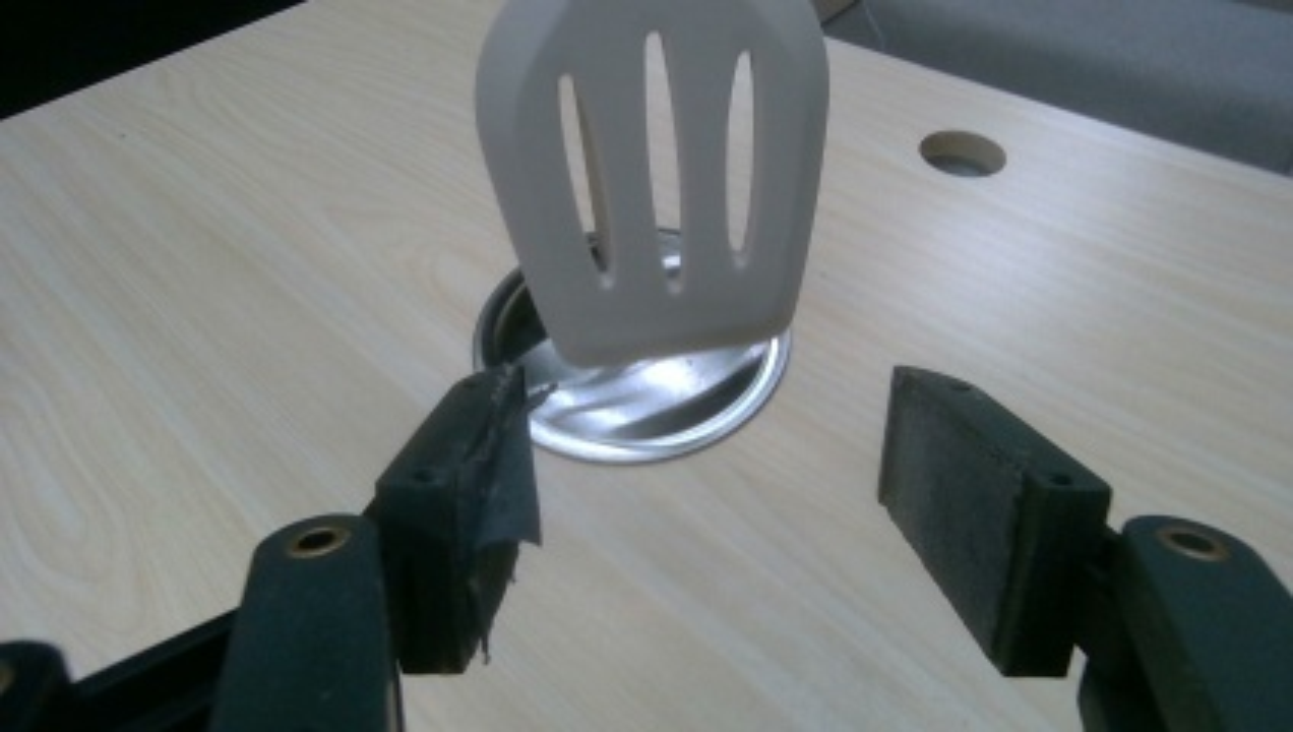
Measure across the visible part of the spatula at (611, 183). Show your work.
Physical size ≈ 7.2 cm
Edges: (495, 183), (815, 183)
Apparent size = 815 - 495 = 320 px
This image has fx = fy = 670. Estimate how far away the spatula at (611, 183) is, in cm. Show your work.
Depth = focal length * physical size / apparent size = 670 * 7.2 / 320 = 15.1 cm
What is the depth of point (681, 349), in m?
0.17
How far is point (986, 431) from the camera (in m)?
0.08
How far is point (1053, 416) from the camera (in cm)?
27.7
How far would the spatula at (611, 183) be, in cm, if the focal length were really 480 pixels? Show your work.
Depth = focal length * physical size / apparent size = 480 * 7.2 / 320 = 10.8 cm
